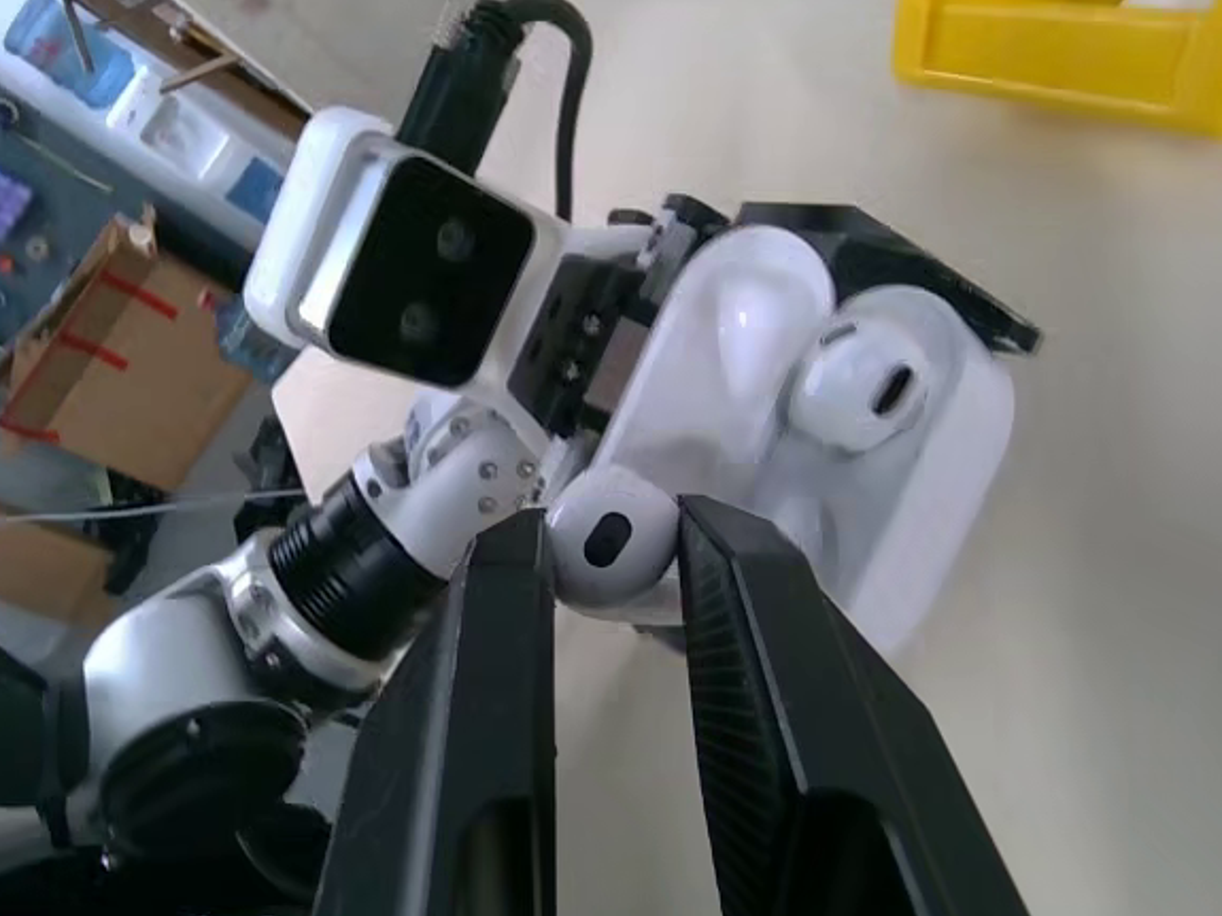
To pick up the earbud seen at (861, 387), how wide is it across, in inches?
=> It measures about 0.7 inches.
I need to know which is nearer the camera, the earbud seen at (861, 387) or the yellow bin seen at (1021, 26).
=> Looks like the earbud.
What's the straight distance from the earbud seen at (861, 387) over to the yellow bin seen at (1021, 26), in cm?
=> 21.1 centimetres or so.
